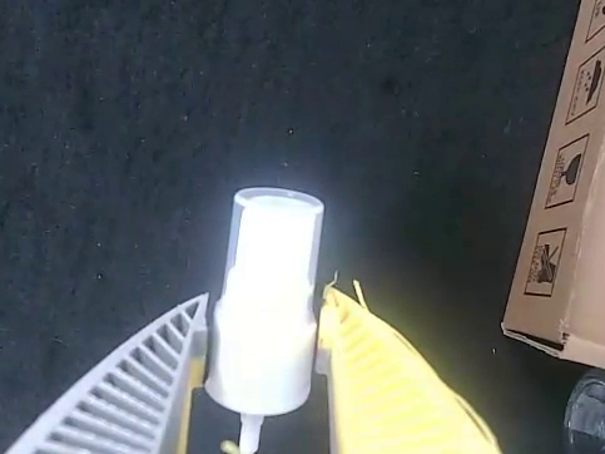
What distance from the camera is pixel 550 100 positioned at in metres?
0.222

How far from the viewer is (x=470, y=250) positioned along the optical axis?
218 mm

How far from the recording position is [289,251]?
0.379 ft

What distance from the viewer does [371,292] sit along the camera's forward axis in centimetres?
21.6

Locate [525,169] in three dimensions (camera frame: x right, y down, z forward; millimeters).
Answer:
(84, -22, 220)

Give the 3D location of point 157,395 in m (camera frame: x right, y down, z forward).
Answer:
(-0.025, 0.028, 0.095)

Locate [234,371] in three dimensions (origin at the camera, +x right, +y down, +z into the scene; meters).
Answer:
(-0.014, 0.030, 0.118)

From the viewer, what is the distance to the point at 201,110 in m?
0.222

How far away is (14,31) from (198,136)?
8.6 cm

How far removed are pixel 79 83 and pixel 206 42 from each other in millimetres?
52

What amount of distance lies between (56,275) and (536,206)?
182 millimetres

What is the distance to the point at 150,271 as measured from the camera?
0.711ft

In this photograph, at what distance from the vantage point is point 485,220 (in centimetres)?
21.8

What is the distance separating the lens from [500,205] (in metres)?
0.219

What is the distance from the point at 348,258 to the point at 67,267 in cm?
10.8

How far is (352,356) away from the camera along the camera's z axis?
110 millimetres

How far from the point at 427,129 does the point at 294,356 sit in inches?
5.15
